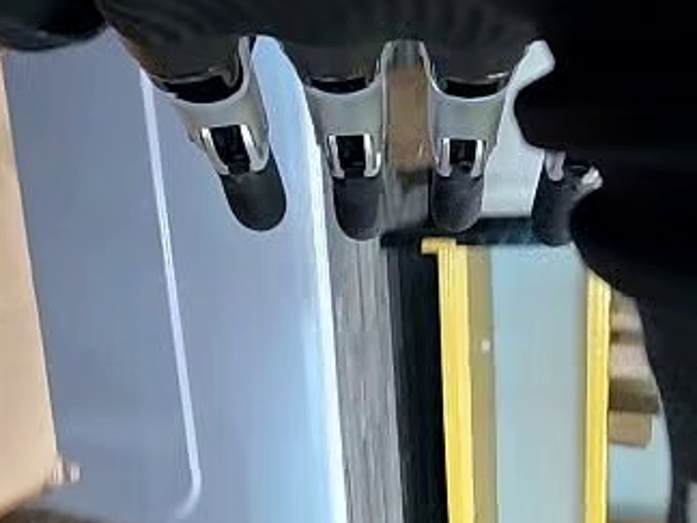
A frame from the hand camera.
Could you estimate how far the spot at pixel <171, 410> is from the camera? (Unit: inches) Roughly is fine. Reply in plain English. The distance from the camera to the spot at pixel <171, 410> comes out to 13 inches.
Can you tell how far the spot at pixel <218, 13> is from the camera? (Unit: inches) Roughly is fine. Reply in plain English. The estimated depth of the spot at pixel <218, 13> from the camera is 3 inches.
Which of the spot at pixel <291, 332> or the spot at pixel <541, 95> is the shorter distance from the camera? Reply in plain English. Between the spot at pixel <541, 95> and the spot at pixel <291, 332>, the nearer to the camera turns out to be the spot at pixel <541, 95>.
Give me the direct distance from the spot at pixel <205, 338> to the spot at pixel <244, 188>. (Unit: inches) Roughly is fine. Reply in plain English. Straight-line distance, the spot at pixel <205, 338> to the spot at pixel <244, 188>: 7 inches.
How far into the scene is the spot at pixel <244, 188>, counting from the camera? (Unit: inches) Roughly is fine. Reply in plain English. Along the camera's viewing axis, the spot at pixel <244, 188> is 6 inches out.
